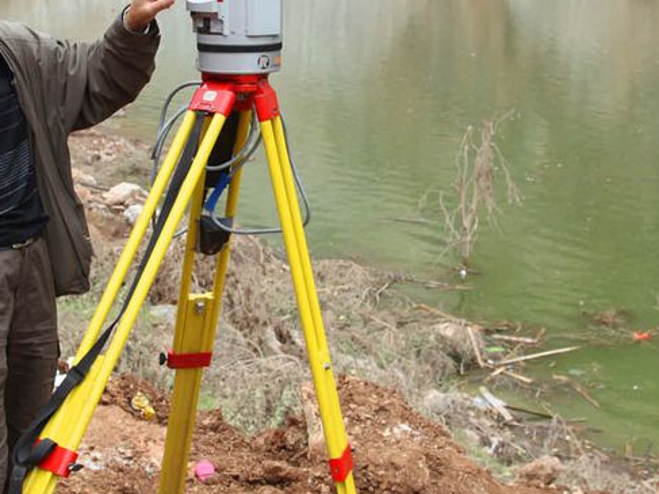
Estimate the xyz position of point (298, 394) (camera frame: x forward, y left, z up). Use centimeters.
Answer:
(488, 11, -53)

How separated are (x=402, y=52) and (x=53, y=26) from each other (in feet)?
17.8

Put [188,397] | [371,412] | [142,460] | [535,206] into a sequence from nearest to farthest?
[188,397] < [142,460] < [371,412] < [535,206]

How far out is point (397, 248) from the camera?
387 inches

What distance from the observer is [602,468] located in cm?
620

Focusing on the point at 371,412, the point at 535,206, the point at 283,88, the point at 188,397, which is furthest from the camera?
the point at 283,88

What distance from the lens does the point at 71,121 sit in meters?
2.77

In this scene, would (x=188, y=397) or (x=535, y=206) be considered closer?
(x=188, y=397)

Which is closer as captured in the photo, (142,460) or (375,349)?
(142,460)

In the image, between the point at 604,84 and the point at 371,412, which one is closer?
the point at 371,412

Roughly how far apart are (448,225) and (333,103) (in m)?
4.97

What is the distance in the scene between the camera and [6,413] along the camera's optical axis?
9.08 ft

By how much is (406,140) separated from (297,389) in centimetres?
812

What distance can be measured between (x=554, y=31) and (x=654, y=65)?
339 cm

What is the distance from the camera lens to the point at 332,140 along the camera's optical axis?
1294 cm

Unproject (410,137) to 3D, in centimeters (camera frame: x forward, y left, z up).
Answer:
(1306, -78, 107)

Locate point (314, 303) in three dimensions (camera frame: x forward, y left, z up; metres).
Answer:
(2.59, 0.03, -0.11)

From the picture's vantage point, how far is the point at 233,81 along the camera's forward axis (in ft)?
8.45

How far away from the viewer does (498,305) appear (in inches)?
342

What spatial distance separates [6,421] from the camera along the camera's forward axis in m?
2.74

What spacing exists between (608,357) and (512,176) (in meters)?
4.09

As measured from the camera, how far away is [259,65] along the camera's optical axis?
2.57 m

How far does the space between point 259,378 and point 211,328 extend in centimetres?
255
